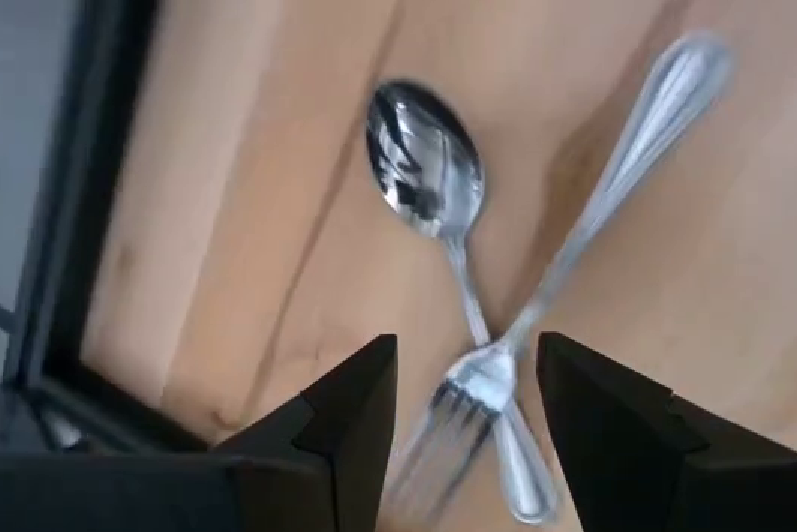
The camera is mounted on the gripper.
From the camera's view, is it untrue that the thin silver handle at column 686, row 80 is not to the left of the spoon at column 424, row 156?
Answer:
no
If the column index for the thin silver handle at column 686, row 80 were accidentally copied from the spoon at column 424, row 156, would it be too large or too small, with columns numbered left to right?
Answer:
too small
